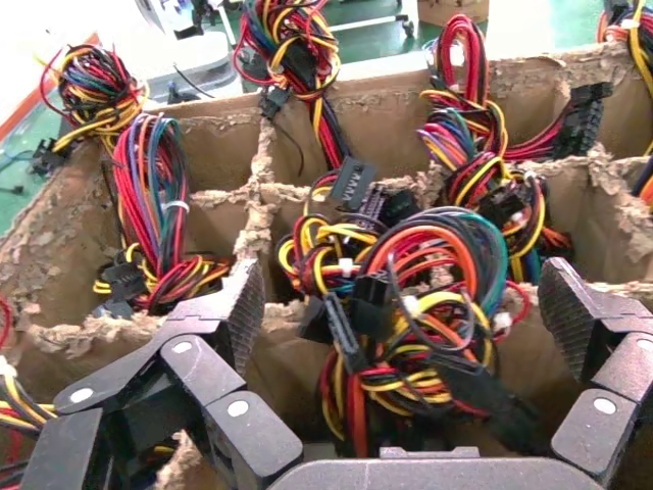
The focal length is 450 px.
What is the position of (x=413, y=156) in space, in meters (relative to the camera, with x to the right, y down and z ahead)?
(0.060, -0.060, 0.301)

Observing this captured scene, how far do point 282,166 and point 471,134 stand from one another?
12.0 centimetres

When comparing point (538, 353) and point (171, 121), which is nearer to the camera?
point (538, 353)

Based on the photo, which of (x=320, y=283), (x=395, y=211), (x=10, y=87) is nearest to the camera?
(x=320, y=283)

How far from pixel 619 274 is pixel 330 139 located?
0.603ft

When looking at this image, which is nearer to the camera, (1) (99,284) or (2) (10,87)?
(1) (99,284)

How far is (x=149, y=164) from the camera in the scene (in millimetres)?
241

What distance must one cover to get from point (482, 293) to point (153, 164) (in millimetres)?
180

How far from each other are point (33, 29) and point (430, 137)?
3791 mm

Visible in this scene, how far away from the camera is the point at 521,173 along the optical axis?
213 mm

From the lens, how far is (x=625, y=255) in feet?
0.615

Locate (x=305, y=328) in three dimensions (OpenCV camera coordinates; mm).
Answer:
(-7, 31, 167)

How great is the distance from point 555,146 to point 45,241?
274 millimetres

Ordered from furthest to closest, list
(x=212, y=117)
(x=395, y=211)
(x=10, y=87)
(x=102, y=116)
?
(x=10, y=87) → (x=212, y=117) → (x=102, y=116) → (x=395, y=211)

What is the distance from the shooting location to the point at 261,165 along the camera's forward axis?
0.257 m

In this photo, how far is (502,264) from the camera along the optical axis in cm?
15.0

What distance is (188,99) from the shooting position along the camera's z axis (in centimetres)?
227.6

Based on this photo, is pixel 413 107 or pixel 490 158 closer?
pixel 490 158

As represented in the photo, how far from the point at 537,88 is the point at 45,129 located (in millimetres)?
3020

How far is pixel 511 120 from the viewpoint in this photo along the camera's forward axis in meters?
0.279

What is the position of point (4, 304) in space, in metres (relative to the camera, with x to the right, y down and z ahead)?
(-0.133, 0.025, 0.198)

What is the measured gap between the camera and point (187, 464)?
0.487 ft

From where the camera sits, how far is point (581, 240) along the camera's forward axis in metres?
0.224
